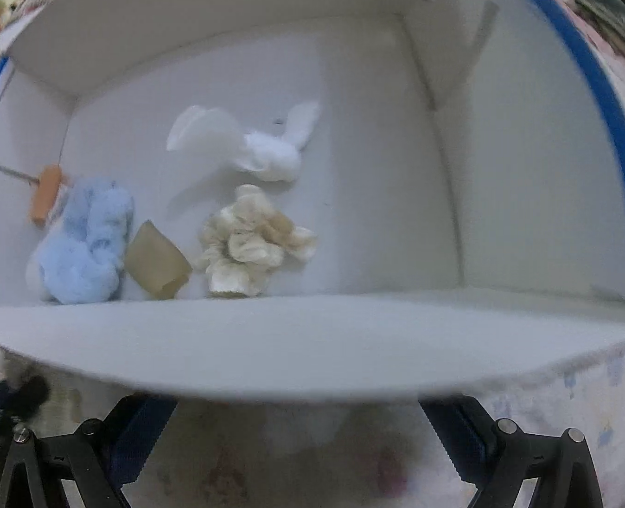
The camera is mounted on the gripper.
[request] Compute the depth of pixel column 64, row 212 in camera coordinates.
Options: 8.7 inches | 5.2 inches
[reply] 5.2 inches
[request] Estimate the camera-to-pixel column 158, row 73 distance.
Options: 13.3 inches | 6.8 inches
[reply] 6.8 inches
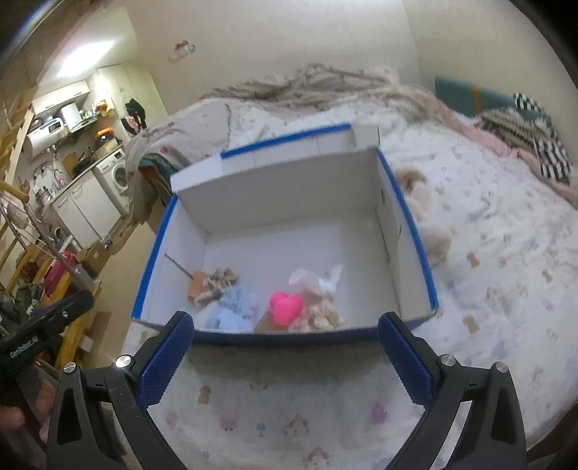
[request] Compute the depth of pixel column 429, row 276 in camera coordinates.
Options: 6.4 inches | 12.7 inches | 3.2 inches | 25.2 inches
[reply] 6.4 inches
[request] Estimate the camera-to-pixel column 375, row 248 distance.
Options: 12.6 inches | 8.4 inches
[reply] 12.6 inches
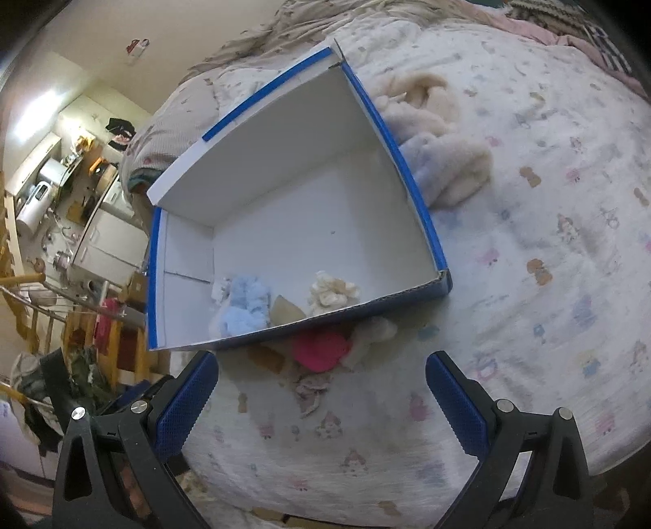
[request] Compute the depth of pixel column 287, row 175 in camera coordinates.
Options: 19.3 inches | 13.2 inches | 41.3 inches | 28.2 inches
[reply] 13.2 inches
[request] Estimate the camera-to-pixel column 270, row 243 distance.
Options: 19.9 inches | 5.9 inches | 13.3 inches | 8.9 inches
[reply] 13.3 inches
